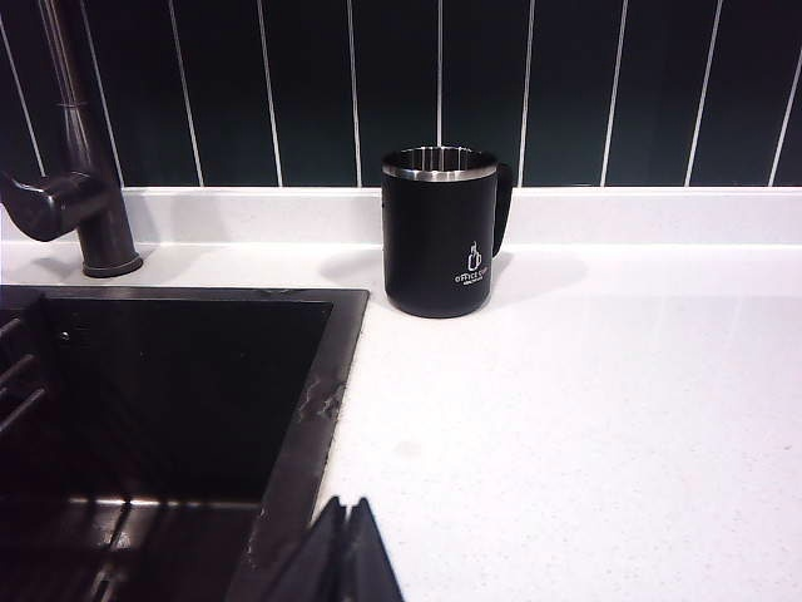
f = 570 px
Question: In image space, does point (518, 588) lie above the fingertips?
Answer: No

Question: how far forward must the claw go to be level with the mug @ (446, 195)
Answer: Around 29.4cm

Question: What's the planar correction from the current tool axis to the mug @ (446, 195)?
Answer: Right 2.8cm, down 5.6cm

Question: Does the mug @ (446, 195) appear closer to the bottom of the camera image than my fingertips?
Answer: No

